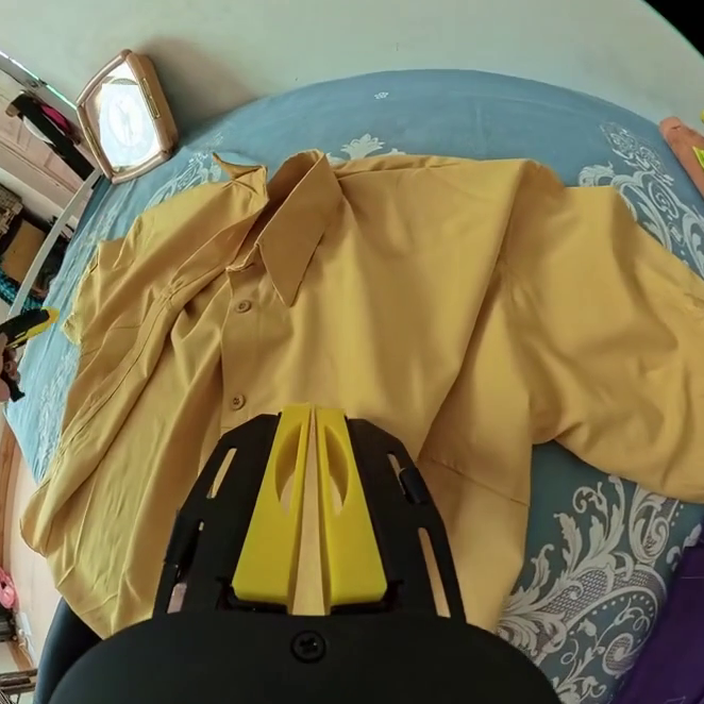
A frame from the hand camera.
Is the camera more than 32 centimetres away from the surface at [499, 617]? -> No
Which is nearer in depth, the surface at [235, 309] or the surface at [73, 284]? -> The surface at [235, 309].
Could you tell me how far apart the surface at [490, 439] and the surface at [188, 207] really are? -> Straight line: 52.3 centimetres.
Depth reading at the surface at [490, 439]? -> 18.2 centimetres, roughly.
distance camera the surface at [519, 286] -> Looks like 24.3 centimetres.
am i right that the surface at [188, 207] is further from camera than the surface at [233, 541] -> Yes
